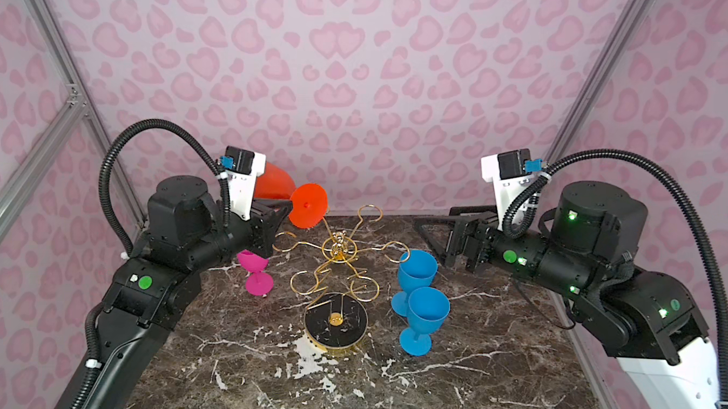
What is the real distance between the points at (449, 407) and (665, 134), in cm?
69.2
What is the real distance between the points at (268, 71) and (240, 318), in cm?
59.4
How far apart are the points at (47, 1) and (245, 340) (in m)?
0.82
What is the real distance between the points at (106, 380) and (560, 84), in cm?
110.3
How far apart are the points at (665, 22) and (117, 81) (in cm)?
114.3
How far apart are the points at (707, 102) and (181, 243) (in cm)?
91.2
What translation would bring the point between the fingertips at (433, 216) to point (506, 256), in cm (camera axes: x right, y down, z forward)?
5.8, 5.5, -9.5
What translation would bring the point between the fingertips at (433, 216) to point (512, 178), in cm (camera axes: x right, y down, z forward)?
5.8, -3.5, -10.9
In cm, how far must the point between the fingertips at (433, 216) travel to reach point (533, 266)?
15.4
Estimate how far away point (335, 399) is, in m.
0.88
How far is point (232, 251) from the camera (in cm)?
53.7
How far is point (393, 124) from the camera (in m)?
1.04
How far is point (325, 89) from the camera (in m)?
0.97
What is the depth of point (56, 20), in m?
0.84
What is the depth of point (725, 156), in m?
0.68
